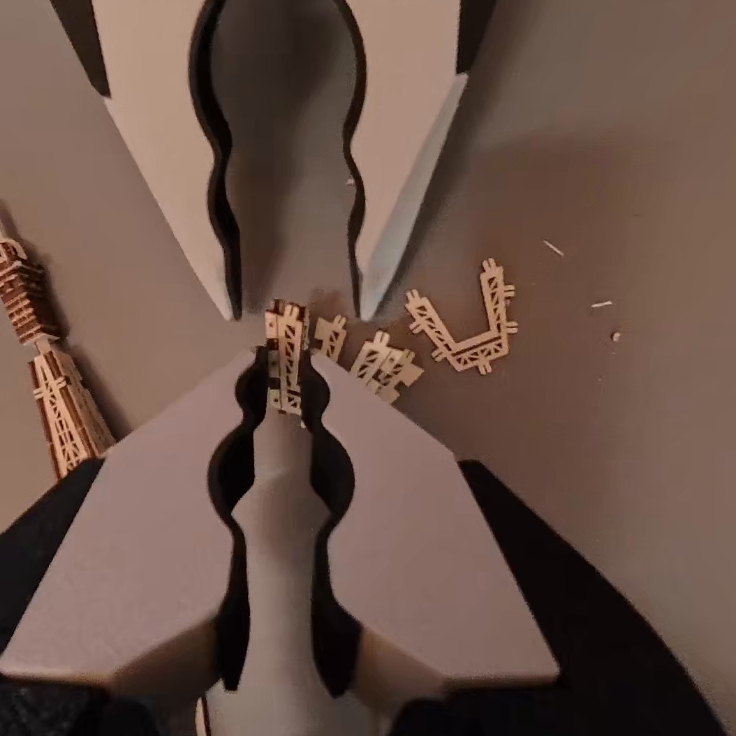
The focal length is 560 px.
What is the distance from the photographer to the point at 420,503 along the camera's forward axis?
8.9 centimetres

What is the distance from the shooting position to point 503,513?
0.089m

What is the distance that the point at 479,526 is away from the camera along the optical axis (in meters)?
0.085

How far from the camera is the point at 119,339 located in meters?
0.179

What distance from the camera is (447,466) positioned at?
0.321 feet

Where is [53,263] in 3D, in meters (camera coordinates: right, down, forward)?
(-0.108, -0.035, 0.182)

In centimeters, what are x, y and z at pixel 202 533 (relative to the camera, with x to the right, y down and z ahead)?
(-2.4, 2.5, 7.8)

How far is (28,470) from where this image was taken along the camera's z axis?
0.574 feet

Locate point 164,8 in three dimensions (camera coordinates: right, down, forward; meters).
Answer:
(-0.042, -0.071, 0.115)

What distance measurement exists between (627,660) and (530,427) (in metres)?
0.108

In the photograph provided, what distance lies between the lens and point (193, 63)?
0.394 ft

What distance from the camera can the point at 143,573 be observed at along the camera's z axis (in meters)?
0.070

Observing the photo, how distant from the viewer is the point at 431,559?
0.258 ft
